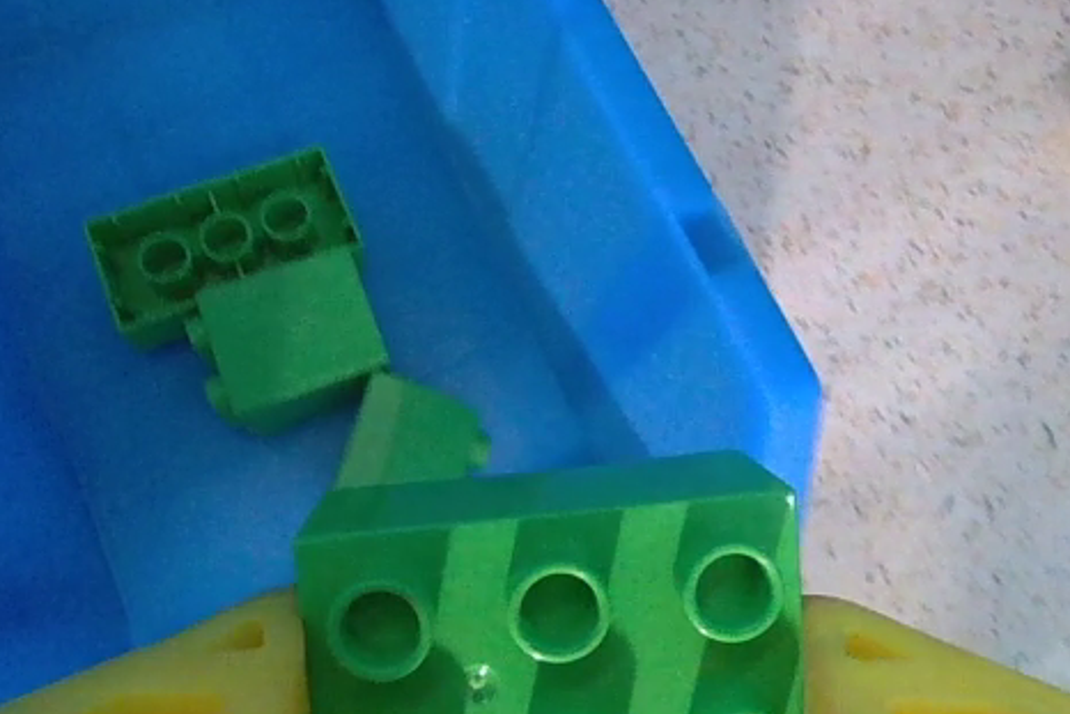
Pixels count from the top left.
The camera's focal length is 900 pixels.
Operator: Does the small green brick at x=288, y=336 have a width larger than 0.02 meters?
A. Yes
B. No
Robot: A
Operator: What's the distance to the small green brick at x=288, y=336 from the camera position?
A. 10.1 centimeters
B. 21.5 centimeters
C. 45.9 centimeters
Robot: B
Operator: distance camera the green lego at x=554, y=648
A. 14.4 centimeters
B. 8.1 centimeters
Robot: B
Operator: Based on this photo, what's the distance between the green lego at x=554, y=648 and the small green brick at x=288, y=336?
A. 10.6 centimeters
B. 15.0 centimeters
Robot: B
